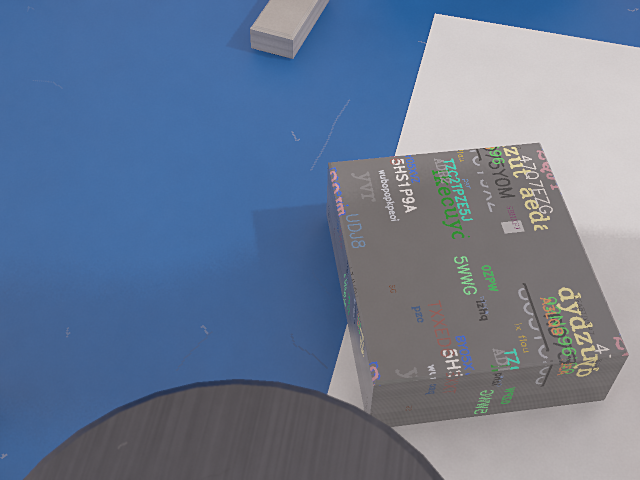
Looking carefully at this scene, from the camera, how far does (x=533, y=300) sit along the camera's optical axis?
0.835ft

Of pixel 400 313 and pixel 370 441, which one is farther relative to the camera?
pixel 400 313

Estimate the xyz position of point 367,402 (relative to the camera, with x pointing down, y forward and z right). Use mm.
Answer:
(47, 253, 14)

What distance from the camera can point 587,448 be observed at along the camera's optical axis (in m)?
0.256

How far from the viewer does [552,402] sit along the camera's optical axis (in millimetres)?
261

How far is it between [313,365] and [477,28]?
0.179 metres

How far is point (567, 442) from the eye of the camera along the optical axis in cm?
25.7

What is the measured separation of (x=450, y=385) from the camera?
0.798 feet

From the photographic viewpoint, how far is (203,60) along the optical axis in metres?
0.362

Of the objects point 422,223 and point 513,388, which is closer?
point 513,388

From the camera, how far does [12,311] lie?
11.17 inches

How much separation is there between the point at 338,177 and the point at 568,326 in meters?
0.086

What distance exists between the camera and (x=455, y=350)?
0.799 feet

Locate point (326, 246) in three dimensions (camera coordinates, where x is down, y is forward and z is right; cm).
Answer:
(0.2, 30.2, 0.2)

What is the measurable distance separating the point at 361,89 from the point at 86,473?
0.259 metres

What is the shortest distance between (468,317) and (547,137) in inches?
4.48

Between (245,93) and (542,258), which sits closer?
(542,258)
